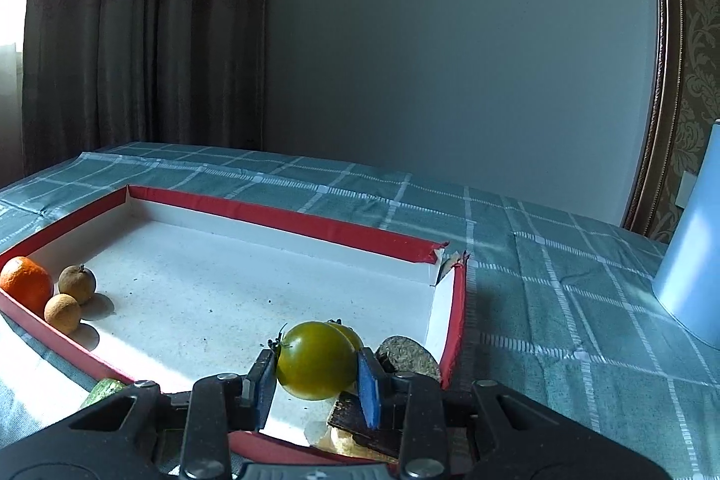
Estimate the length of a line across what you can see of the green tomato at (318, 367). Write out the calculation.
Physical size ≈ 3.0 cm
Endpoints: (315, 400), (323, 322)
Size in the image = sqrt((323 - 315)^2 + (400 - 322)^2) = 78 px
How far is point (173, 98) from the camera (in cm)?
93.3
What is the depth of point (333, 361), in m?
0.133
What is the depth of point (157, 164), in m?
0.519
